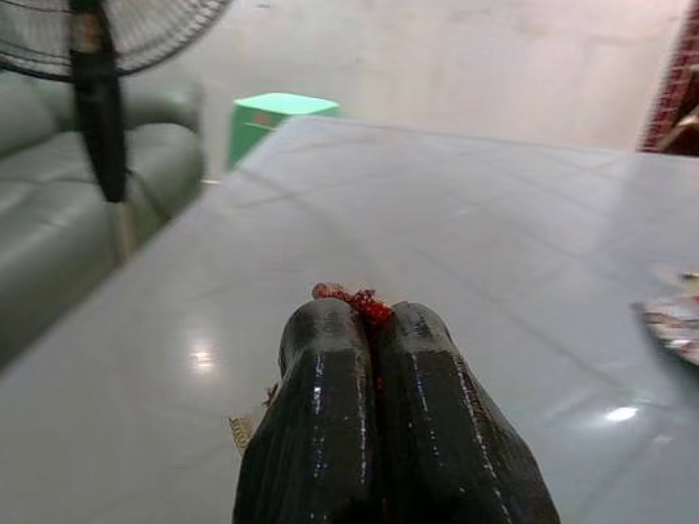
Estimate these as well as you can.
Find the depth of the spot at pixel (563, 435). Answer in a sentence. Its depth is about 23.7 centimeters.
Depth of the small crumpled red wrapper located at (353, 299) from the viewer? Answer in a sentence. The depth is 10.1 centimeters.
Tell me which of the spot at pixel (584, 469) and the spot at pixel (237, 336) sits nearer to the lens. Answer in a sentence. Pretty sure it's the spot at pixel (584, 469).
What's the straight distance from the spot at pixel (404, 345) over to the small crumpled red wrapper located at (353, 299)? Answer in a sentence. I get 2.5 centimeters.
Compute the depth of the spot at pixel (8, 409) in camera coordinates. Tell me briefly. Depth: 22.8 centimeters.
